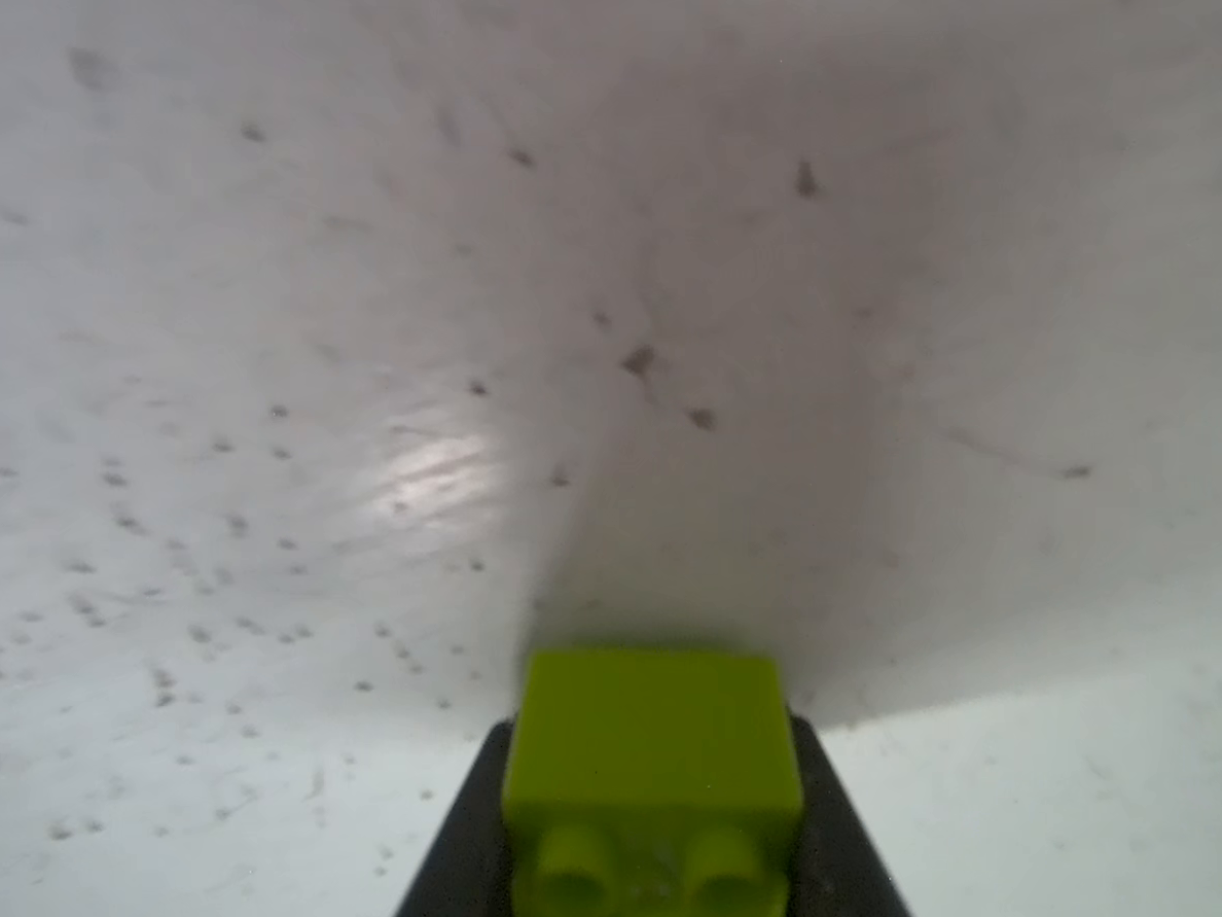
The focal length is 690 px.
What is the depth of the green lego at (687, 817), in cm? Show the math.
True size ~ 3.2 cm
Opposite edges: (504, 817), (799, 817)
Apparent size = 799 - 504 = 295 px
Depth = focal length * true size / apparent size = 690 * 3.2 / 295 = 7.5 cm
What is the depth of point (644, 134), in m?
0.068
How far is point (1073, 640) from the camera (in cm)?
9.2
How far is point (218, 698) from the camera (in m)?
0.101
